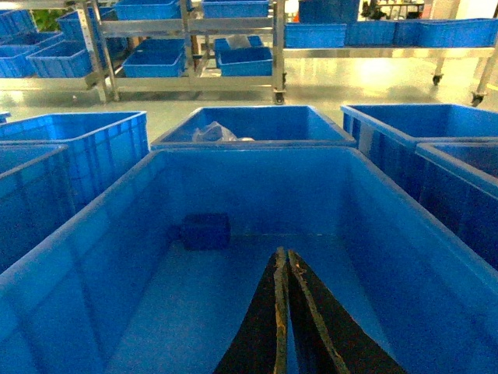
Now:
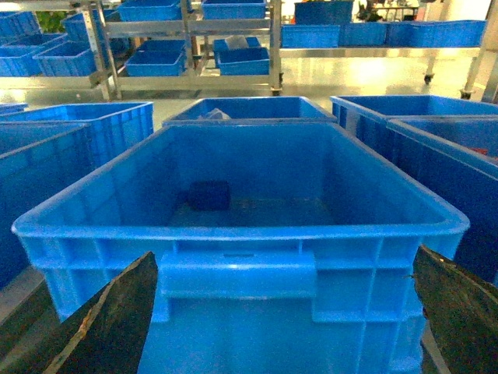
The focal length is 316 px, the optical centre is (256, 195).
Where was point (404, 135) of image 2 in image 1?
[439, 167]
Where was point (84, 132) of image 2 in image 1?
[59, 156]
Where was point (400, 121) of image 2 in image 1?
[432, 147]
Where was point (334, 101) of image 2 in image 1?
[345, 112]
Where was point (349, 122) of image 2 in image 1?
[364, 139]
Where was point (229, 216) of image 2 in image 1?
[228, 259]
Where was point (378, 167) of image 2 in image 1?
[428, 233]
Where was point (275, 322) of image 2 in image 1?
out of view
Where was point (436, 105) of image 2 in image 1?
[458, 117]
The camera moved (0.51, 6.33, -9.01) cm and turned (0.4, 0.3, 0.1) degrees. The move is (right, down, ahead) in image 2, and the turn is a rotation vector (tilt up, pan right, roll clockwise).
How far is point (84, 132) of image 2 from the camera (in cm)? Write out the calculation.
Match in image 1: (59, 156)
Lens distortion: small
With the camera's turn undone = (59, 156) rotated by (-0.4, -0.3, -0.1) degrees = (57, 158)
Disparity in x = 57 − 84 = -27 px
Pixels from centre = 57 − 256 = -199 px
Depth = (focal length × move right − pixels from centre × move ahead) ÷ disparity = (316 × 0.51 − (-199) × (-9.01)) ÷ (-27) = (161.16 − 1792.99) ÷ (-27) = -1631.83 ÷ (-27) = 60.4 cm
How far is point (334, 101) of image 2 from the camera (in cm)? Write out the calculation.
Match in image 1: (345, 112)
Lens distortion: small
With the camera's turn undone = (345, 112) rotated by (-0.4, -0.3, -0.1) degrees = (343, 114)
Disparity in y = 114 − 101 = 13 px
Pixels from centre = 114 − 195 = -81 px
Depth = (focal length × move down − pixels from centre × move ahead) ÷ disparity = (316 × 6.33 − (-81) × (-9.01)) ÷ 13 = (2000.28 − 729.81) ÷ 13 = 1270.47 ÷ 13 = 97.7 cm
